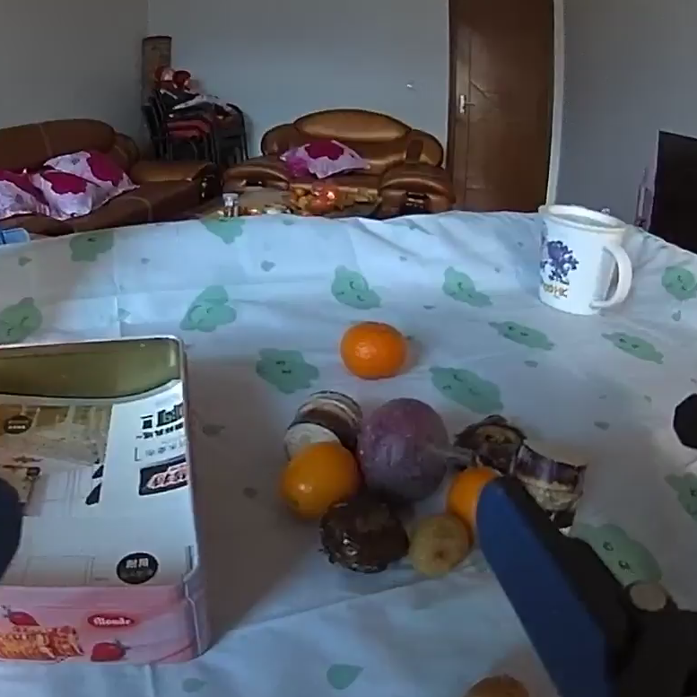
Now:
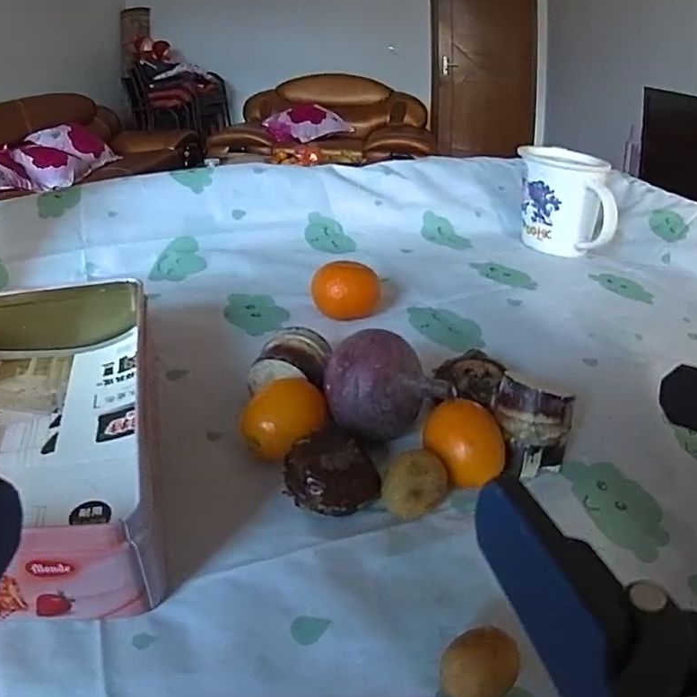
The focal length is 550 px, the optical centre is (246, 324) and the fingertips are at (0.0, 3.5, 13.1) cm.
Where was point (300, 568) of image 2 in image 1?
[335, 620]
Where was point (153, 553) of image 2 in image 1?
[202, 605]
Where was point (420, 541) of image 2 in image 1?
[443, 596]
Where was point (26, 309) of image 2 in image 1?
[66, 359]
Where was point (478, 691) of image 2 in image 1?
out of view
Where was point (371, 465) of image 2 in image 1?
[400, 526]
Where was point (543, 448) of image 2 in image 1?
[555, 511]
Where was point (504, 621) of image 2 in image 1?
[518, 668]
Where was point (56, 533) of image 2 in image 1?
[117, 591]
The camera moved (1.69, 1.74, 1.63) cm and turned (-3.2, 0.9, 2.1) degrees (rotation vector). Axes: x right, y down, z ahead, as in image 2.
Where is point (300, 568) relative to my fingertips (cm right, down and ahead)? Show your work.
Same point in image 1: (335, 620)
Lens distortion: too large to triangulate
Estimated depth ≈ 18.9 cm
Right of the camera ≈ 2.0 cm
Down from the camera ≈ 9.0 cm
Offset = (right, down, depth) - fingertips = (2.0, 9.0, 18.9) - (0.0, 3.5, 13.1) = (2.0, 5.5, 5.8) cm
Between the fingers? no
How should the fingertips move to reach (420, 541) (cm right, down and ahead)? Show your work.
Same point in image 1: (443, 596)
Lens distortion: too large to triangulate
Estimated depth ≈ 19.6 cm
Right of the camera ≈ 6.8 cm
Down from the camera ≈ 8.5 cm
Offset = (right, down, depth) - fingertips = (6.8, 8.5, 19.6) - (0.0, 3.5, 13.1) = (6.8, 5.0, 6.5) cm
Between the fingers? no
